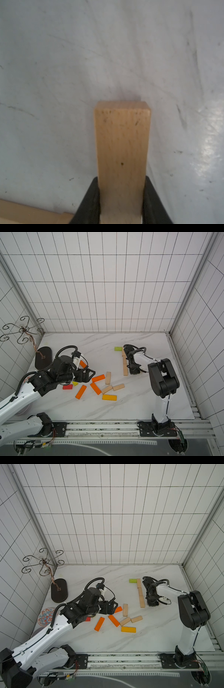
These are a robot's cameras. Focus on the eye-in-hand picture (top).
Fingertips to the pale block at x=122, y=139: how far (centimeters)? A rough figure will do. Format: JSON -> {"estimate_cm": 5}
